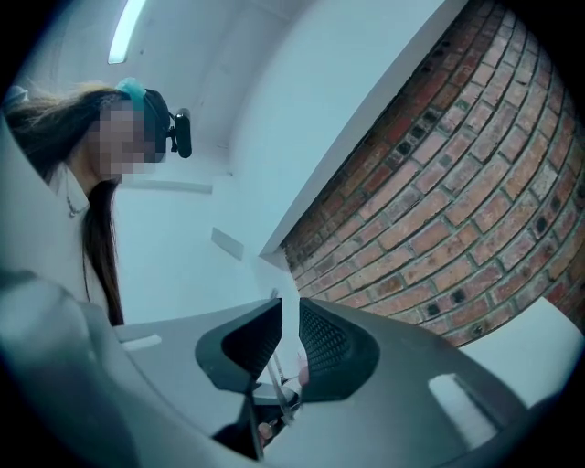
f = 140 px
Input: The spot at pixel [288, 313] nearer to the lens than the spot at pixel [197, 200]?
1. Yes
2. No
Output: 1
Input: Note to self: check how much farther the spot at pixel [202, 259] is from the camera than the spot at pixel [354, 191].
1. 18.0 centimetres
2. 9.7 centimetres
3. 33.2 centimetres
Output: 1
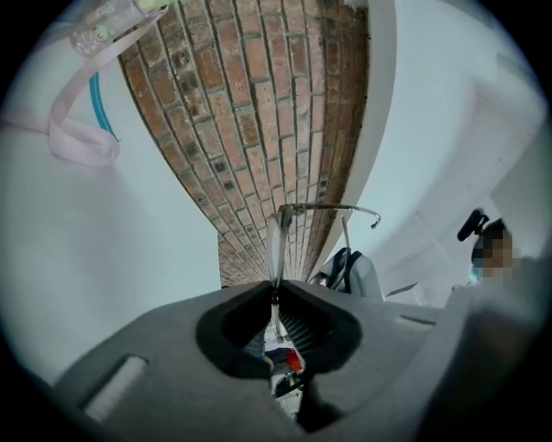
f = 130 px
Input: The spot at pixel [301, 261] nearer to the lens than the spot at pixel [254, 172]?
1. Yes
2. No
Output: 2
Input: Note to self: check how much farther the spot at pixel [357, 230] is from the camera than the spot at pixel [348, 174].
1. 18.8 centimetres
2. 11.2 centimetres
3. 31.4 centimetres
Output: 1
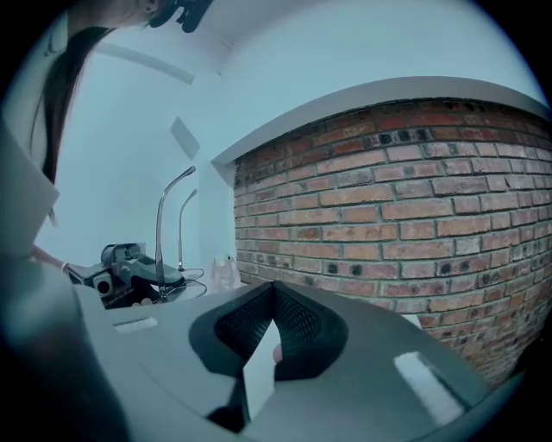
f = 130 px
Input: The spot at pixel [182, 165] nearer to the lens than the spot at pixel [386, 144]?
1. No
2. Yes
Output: 1
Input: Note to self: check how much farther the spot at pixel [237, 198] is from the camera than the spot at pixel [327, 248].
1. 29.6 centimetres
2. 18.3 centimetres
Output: 1
